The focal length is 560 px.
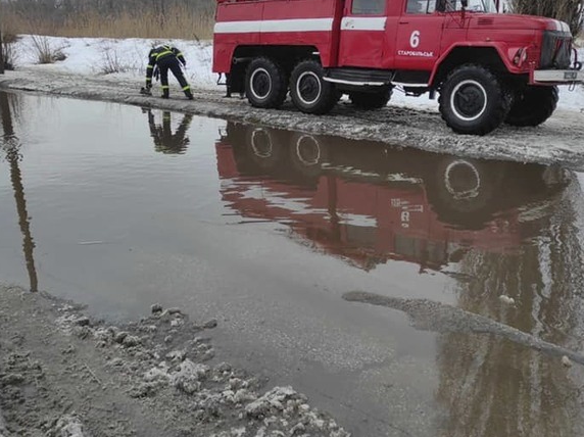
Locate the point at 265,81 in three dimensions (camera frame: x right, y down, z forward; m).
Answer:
(-0.53, -2.83, 11.37)

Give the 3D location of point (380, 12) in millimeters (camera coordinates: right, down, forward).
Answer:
(1486, -3459, 9178)

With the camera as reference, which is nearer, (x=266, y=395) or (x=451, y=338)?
(x=266, y=395)

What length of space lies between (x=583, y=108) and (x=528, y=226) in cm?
896

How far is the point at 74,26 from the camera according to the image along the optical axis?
2991 centimetres

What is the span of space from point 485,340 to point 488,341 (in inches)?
0.7

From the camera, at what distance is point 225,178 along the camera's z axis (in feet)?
21.2

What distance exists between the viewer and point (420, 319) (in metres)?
3.37

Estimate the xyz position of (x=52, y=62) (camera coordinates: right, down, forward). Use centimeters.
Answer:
(-1058, -690, 2464)

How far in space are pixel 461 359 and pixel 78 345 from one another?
2.07 m

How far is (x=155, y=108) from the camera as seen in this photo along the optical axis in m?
11.6

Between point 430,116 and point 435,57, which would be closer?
point 435,57

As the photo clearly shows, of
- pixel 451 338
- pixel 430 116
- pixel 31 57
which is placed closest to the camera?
pixel 451 338

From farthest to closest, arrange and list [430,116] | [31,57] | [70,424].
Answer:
[31,57], [430,116], [70,424]

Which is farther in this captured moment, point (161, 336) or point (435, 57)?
point (435, 57)

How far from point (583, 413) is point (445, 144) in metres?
5.91

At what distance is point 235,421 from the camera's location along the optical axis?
100 inches

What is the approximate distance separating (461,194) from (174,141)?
176 inches

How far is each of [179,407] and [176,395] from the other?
10 centimetres

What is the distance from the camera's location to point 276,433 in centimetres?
244

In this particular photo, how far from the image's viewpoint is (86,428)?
2.45 metres

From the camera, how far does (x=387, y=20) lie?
9098 millimetres

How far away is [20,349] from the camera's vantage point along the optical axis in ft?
10.0
